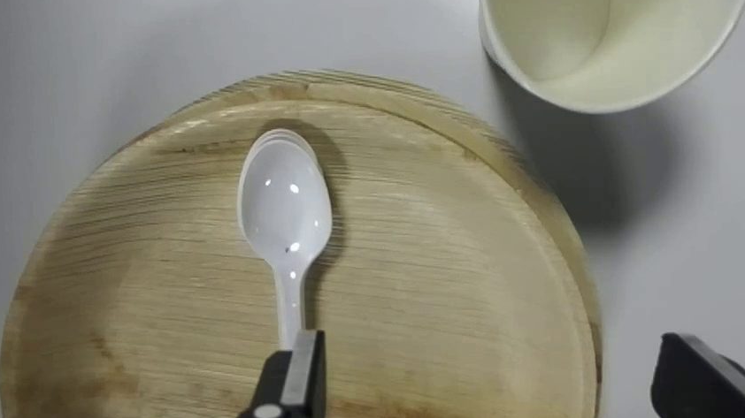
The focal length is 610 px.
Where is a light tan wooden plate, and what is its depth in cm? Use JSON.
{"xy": [453, 300], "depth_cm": 27.4}
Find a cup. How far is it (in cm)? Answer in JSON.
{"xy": [602, 30], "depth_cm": 25.8}
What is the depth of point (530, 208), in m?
0.24
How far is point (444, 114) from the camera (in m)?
0.24
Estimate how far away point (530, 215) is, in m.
0.24
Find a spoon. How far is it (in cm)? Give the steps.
Pixel: (284, 211)
Edges: (252, 249), (331, 223)
Apparent size = √((331 − 252)² + (249 − 223)²) = 83 px
Physical size ≈ 3.5 cm
Distance from the camera = focal length × physical size / apparent size = 610 × 3.5 / 83 = 25.7 cm
